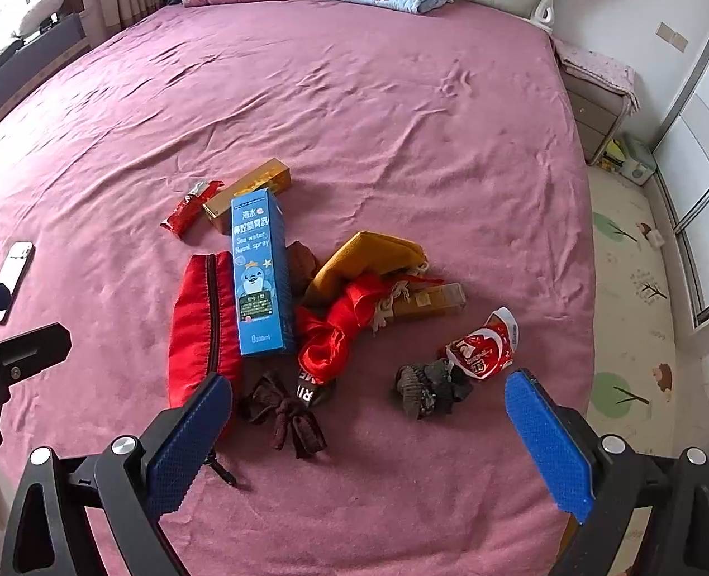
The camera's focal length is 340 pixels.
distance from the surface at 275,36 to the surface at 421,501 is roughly one hundred thirteen centimetres
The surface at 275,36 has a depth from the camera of eighty centimetres.
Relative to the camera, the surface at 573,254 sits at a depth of forty-five centimetres.
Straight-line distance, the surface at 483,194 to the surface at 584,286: twenty-one centimetres.
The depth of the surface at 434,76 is sixty-eight centimetres.
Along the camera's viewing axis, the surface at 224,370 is thirty-one centimetres out.
